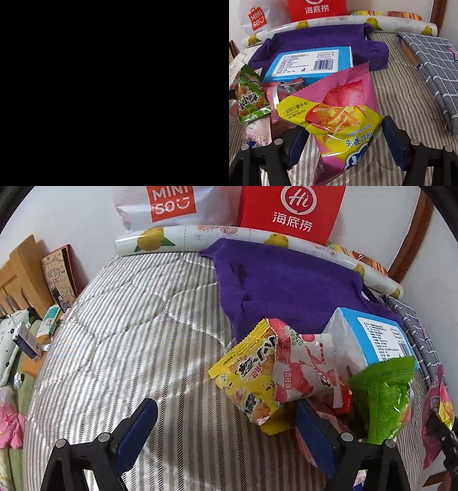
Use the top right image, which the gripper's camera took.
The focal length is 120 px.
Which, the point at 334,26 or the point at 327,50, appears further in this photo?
the point at 334,26

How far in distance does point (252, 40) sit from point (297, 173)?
1.768 feet

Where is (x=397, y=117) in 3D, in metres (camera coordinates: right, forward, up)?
(0.087, 0.185, -0.041)

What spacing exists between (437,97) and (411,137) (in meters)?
0.100

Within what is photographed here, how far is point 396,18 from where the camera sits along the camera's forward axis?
37.2 centimetres

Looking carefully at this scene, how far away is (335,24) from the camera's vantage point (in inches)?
15.02

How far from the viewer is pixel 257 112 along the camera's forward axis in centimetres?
14.4

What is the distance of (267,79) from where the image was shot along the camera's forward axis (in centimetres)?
18.1

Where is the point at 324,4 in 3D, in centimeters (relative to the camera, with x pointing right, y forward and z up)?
(-7.5, 37.2, 32.6)

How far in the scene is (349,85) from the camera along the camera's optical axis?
11.9cm

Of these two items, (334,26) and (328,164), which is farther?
(334,26)

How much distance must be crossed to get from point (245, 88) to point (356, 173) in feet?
0.636

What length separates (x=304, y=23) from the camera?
0.378m

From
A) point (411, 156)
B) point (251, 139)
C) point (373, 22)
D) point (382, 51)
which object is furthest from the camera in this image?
point (373, 22)

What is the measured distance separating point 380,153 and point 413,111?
95 mm

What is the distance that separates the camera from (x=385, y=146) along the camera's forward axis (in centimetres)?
15.8

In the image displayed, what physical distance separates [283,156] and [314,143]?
0.352 ft

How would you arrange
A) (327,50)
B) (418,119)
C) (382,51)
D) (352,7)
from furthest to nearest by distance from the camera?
1. (352,7)
2. (382,51)
3. (327,50)
4. (418,119)

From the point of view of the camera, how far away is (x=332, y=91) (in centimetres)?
11.7

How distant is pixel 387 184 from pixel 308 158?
0.370 feet

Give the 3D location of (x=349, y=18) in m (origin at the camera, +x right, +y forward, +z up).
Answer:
(0.019, 0.374, 0.257)

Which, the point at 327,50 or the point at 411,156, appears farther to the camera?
the point at 327,50

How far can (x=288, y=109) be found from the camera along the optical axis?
0.336 feet
